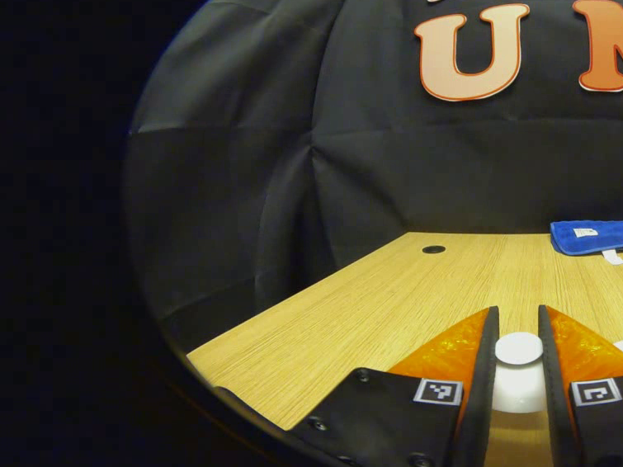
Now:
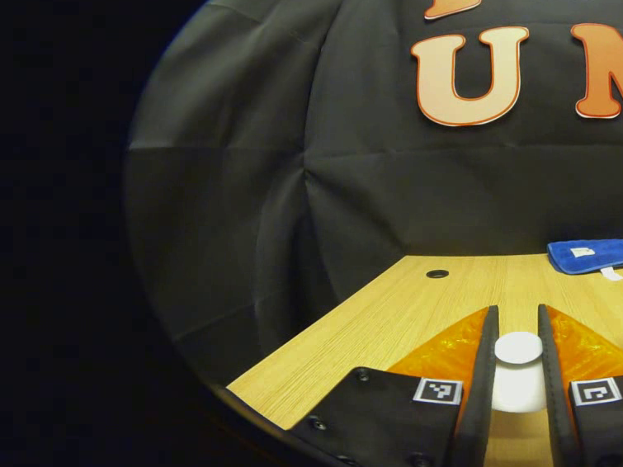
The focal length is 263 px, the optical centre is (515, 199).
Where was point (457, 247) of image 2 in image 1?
[459, 225]
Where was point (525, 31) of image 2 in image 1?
[525, 8]
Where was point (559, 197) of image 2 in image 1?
[563, 174]
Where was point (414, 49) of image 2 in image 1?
[417, 30]
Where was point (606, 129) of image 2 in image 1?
[613, 103]
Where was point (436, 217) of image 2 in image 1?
[437, 193]
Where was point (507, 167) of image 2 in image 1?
[509, 142]
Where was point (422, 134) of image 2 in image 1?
[424, 111]
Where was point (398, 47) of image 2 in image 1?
[402, 29]
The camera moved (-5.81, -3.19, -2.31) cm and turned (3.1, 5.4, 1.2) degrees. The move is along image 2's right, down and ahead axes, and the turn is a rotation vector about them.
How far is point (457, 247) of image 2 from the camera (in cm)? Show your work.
Same point in image 1: (459, 225)
Lens distortion: too large to triangulate
Estimated depth ~ 71.2 cm
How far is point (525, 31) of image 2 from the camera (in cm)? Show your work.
Same point in image 1: (525, 8)
Lens distortion: too large to triangulate
Estimated depth ~ 56.6 cm
